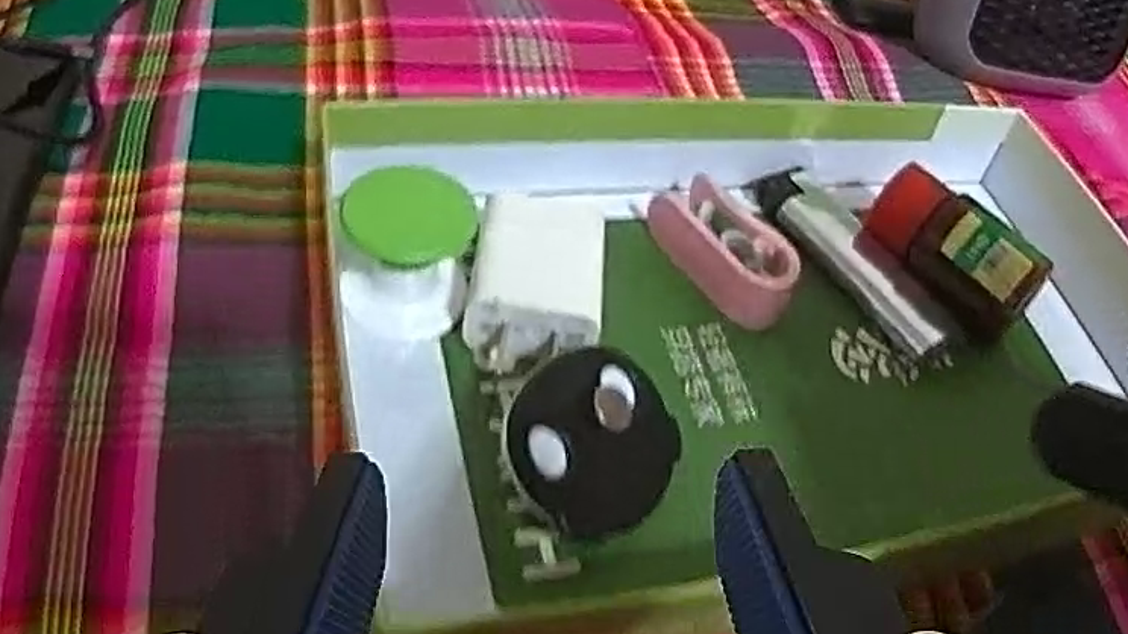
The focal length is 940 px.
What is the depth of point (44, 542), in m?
0.174
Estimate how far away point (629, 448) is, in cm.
20.1
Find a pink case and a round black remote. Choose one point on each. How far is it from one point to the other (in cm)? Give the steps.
Pink case: pixel (723, 252), depth ≈ 24.6 cm
Round black remote: pixel (595, 442), depth ≈ 19.6 cm
Gap across the image ≈ 5.4 cm
Depth gap = 24.6 - 19.6 = 5.0 cm
Straight-line distance = √(gap across the image² + depth gap²) = √(5.4² + 5.0²) = 7.4 cm
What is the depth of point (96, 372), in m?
0.209
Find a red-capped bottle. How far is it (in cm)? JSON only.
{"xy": [963, 244], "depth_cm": 25.1}
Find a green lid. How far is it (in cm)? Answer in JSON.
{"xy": [405, 214], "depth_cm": 22.0}
